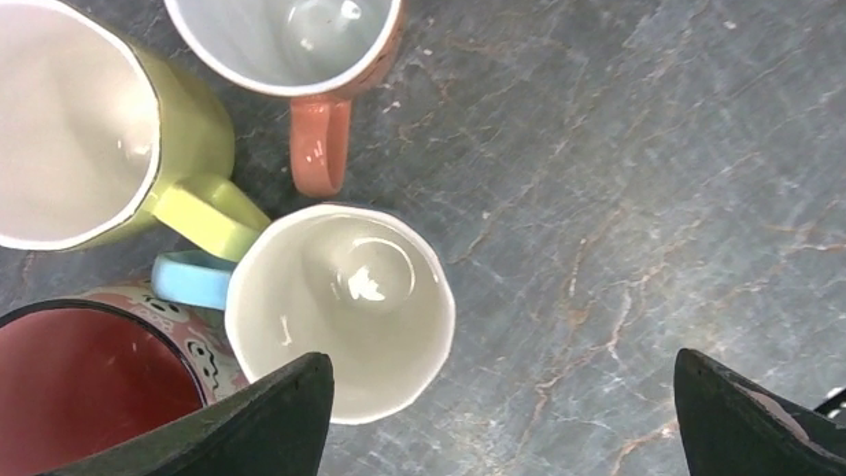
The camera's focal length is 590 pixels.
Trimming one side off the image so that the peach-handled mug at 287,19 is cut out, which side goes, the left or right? left
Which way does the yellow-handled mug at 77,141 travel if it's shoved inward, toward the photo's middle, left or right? right
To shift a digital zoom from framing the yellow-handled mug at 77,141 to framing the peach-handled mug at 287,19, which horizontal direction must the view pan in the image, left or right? right
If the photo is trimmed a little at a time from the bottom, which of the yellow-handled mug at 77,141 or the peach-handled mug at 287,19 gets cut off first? the yellow-handled mug
